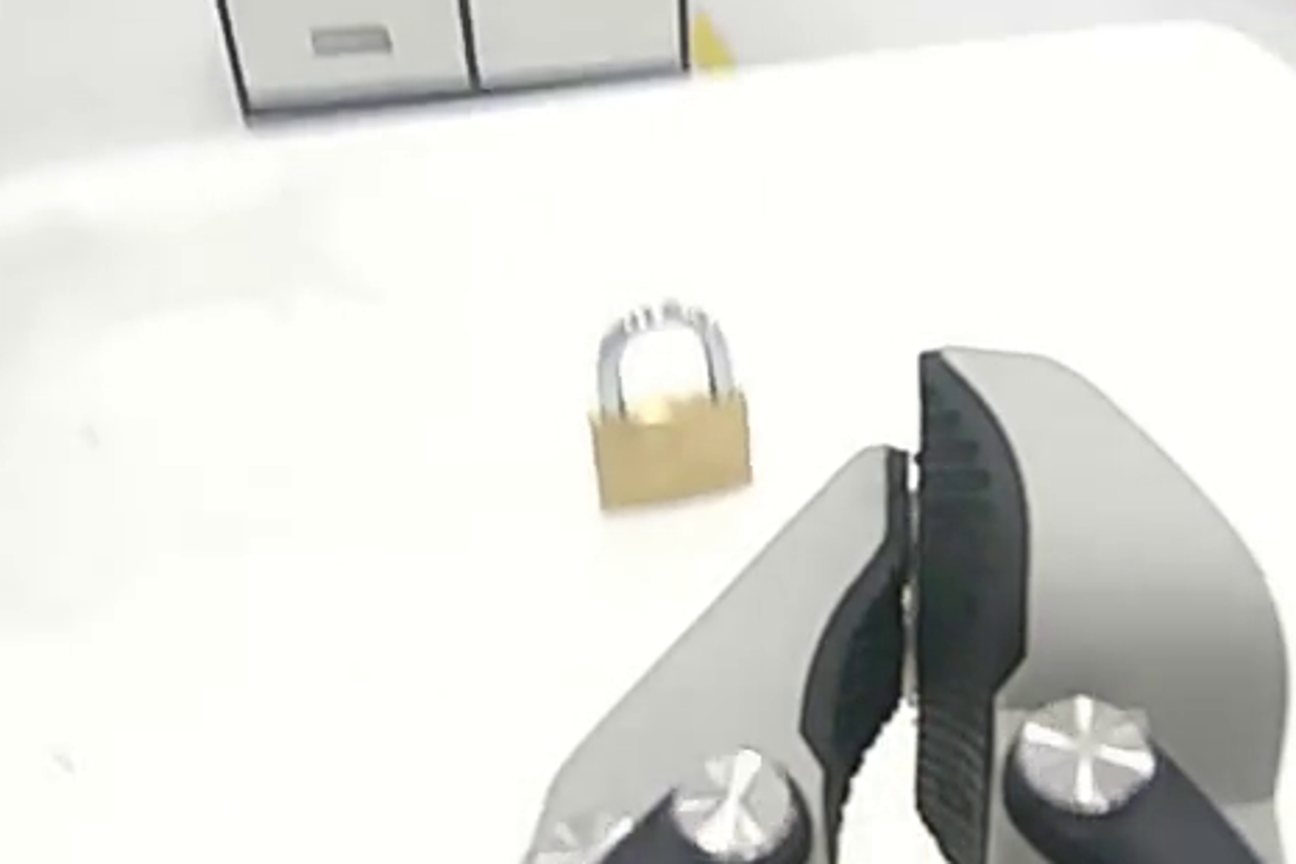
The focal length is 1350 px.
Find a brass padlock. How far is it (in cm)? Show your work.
Pixel: (661, 452)
Edges: (595, 413), (739, 393)
Apparent span = sqrt((739 - 595)**2 + (413 - 393)**2) = 145 px
Real span ~ 4.1 cm
Depth = focal length * real span / apparent span = 1350 * 4.1 / 145 = 38.2 cm
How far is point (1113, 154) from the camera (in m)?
0.59
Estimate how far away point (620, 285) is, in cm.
50.0
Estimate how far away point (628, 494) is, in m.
0.39
